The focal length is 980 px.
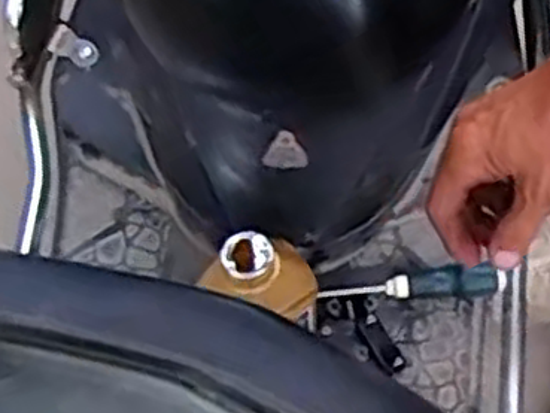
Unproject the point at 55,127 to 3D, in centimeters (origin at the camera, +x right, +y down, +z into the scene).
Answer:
(-20.5, -7.4, 91.8)

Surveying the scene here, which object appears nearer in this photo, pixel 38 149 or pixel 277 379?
pixel 277 379

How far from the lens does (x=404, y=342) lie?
0.861 metres

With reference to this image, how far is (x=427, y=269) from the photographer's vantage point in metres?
0.884

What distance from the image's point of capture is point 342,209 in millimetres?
851

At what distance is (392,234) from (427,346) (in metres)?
0.107

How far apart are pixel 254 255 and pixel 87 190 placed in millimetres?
289

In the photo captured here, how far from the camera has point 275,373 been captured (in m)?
0.216

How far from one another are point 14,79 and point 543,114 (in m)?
0.557

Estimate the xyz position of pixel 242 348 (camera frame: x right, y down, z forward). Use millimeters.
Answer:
(-7, 32, 223)

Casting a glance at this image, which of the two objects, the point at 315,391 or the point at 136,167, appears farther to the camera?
the point at 136,167

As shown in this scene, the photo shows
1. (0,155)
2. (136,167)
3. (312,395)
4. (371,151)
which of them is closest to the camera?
(312,395)

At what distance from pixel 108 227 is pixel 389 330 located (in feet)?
0.898

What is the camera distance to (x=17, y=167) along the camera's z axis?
1.244 metres

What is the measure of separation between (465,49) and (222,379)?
61.8 centimetres

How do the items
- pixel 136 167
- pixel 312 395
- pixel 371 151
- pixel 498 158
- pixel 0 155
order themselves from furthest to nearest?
pixel 0 155
pixel 136 167
pixel 371 151
pixel 498 158
pixel 312 395

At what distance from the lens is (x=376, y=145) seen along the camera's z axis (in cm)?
80.5

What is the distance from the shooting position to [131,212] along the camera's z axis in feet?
2.967

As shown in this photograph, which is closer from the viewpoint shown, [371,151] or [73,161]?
[371,151]

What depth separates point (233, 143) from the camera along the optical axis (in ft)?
2.646

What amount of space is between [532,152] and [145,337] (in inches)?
14.03

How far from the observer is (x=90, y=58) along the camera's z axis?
932 millimetres

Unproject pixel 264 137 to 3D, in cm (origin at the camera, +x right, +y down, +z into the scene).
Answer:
(-0.8, -5.5, 78.7)
